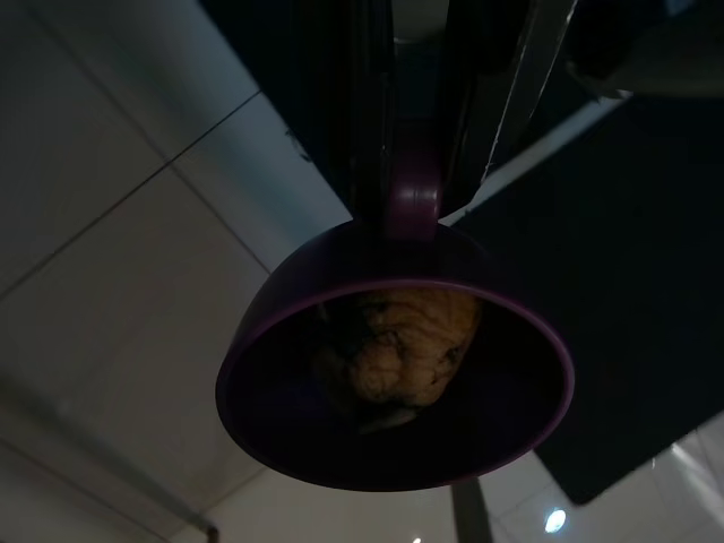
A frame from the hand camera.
The distance between the lens and point (638, 448) is 107.6 cm.
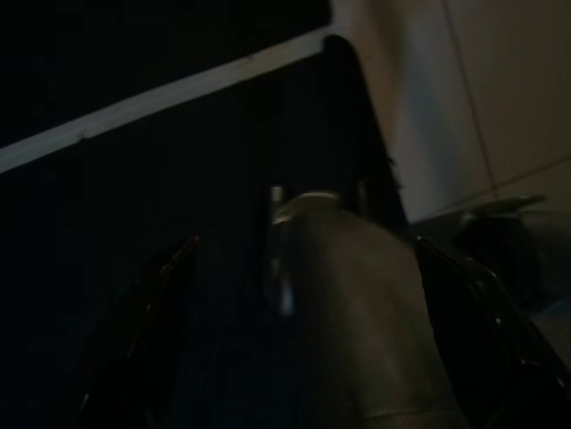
The distance between the lens and point (145, 70) is 49.2 cm.
